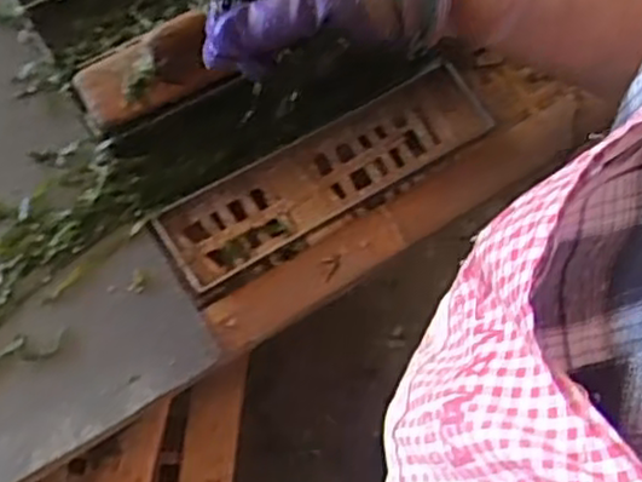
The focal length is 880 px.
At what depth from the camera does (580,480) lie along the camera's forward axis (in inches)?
11.16

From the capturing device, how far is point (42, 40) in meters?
0.627

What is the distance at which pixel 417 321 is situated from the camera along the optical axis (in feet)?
5.022

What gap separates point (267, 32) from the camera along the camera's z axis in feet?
1.621

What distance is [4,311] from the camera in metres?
0.557

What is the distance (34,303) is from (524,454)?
1.186 feet

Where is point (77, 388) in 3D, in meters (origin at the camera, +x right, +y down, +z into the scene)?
(-0.151, 0.091, 0.546)

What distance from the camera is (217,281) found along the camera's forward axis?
0.582 meters

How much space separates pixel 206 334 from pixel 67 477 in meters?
0.131

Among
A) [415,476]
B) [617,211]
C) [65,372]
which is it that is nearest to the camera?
[617,211]

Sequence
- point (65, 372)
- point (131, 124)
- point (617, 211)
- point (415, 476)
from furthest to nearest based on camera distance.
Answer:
point (131, 124) → point (65, 372) → point (415, 476) → point (617, 211)

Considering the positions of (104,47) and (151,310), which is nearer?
(151,310)

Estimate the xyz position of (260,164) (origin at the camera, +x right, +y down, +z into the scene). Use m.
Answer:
(-0.042, -0.053, 0.608)

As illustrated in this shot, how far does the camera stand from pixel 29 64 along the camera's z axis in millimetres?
625

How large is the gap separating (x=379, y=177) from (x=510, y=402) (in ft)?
1.053

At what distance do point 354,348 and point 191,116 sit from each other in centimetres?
95.6

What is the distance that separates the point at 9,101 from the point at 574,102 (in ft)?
1.340

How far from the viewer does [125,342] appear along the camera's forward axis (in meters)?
0.561

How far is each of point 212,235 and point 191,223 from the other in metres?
0.017

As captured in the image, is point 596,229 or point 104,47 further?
point 104,47

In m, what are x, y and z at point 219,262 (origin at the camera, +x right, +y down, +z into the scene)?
(-0.069, 0.014, 0.599)

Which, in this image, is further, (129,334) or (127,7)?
(127,7)

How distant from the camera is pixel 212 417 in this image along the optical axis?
60.6cm
